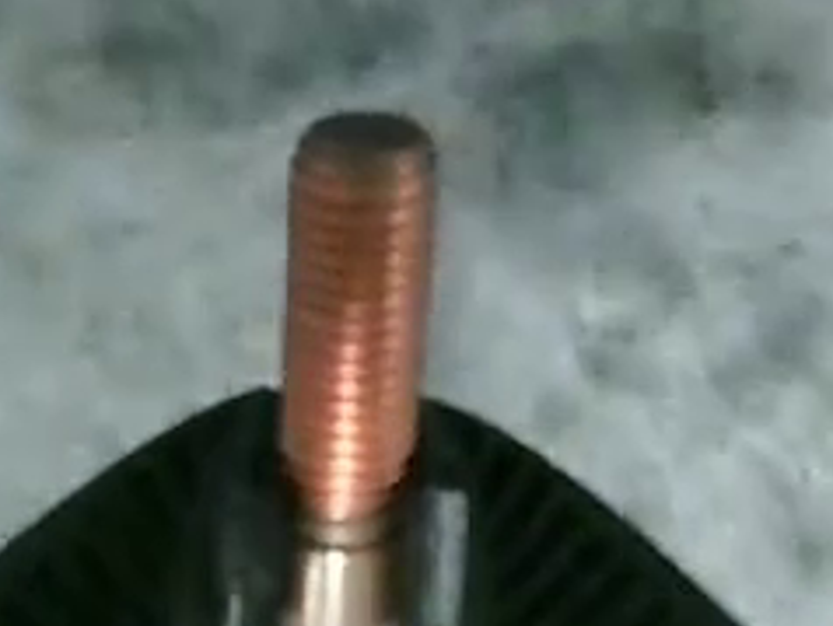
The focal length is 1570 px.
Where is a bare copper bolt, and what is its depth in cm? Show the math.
Location: (365, 166)
Endpoints: (349, 523), (365, 115)
Size in pixels = sqrt((365 - 349)^2 + (523 - 115)^2) = 408 px
Actual size: about 3.0 cm
Distance from the camera = focal length * actual size / size in pixels = 1570 * 3.0 / 408 = 11.5 cm
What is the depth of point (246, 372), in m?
0.140
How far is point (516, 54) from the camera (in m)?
0.130
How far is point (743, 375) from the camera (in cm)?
14.1
